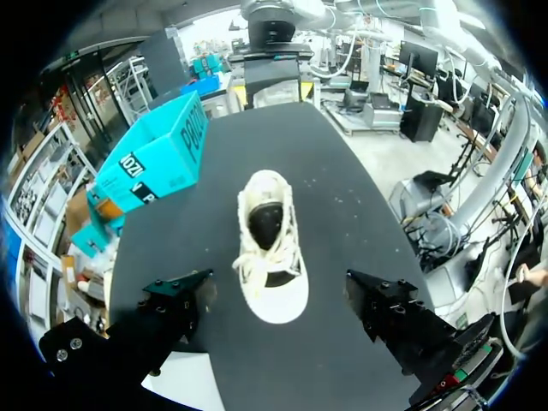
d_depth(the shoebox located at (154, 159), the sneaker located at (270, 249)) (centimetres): 10.4
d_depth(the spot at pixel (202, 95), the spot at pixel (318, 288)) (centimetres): 84.4
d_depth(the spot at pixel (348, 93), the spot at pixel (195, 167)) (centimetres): 142.4
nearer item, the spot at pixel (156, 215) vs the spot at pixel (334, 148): spot at pixel (156, 215)
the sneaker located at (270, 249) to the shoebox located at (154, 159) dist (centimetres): 33.3
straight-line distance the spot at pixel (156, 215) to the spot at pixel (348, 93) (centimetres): 243.5
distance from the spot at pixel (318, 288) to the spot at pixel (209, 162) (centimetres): 42.2
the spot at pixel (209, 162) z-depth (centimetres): 47.3
